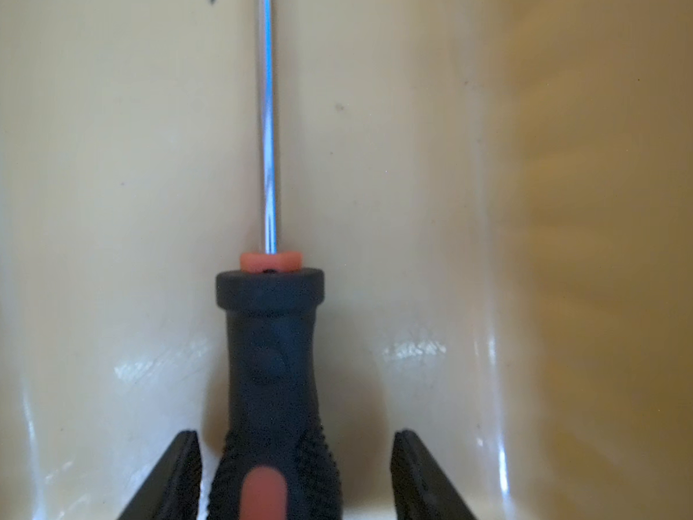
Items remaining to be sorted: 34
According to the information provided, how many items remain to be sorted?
34 items

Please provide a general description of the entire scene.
A screwdriver with a black and orange handle and a shiny metal shaft lies on a smooth, glossy yellowish surface that appears to be the inside of a tray or bin. Two dark gripper fingers are visible at the bottom edge, one on either side of the handle. The surface shows a few small specks and bright reflections.

The surface at (48, 126) from the screwdriver at (272, 362), distance? Use centimetres. Answer in a sentence.
It's about 8.3 cm.

Guess how far the screwdriver at (272, 362) is from the lens. Use centimetres. Tell me briefly.
Approximately 8.2 cm.

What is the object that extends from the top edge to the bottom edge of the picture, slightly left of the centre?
It is a screwdriver.

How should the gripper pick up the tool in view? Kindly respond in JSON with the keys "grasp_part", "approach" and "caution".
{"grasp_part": "handle", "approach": "close the fingers on both sides of the handle", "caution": "grip firmly and keep the metal shaft from striking the container"}

Give the depth of the surface at (414, 89) relative to the camera. Use centimetres. Tell me briefly.
10.5 cm from the camera.

